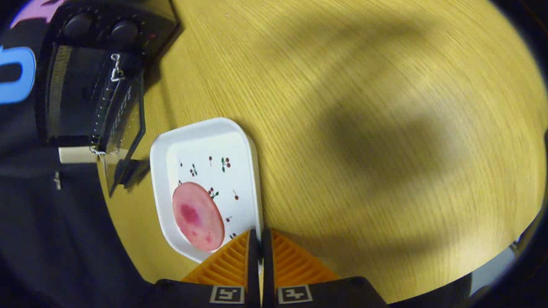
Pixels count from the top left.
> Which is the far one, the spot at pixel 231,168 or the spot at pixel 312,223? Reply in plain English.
Of the spot at pixel 231,168 and the spot at pixel 312,223, the one sitting further away is the spot at pixel 231,168.
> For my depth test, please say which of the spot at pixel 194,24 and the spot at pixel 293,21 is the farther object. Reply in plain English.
As for the spot at pixel 194,24 and the spot at pixel 293,21, the farther away is the spot at pixel 194,24.
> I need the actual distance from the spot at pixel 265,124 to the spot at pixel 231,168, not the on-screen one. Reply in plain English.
The spot at pixel 231,168 lies at a distance from the spot at pixel 265,124 of about 5.1cm.
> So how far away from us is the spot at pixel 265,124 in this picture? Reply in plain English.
The range from the camera to the spot at pixel 265,124 is 14.8cm.
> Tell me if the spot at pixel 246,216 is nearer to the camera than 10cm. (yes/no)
no
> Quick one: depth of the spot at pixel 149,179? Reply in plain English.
The estimated depth of the spot at pixel 149,179 from the camera is 26.1cm.
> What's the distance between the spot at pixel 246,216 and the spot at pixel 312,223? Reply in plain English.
Straight-line distance, the spot at pixel 246,216 to the spot at pixel 312,223: 5.5cm.
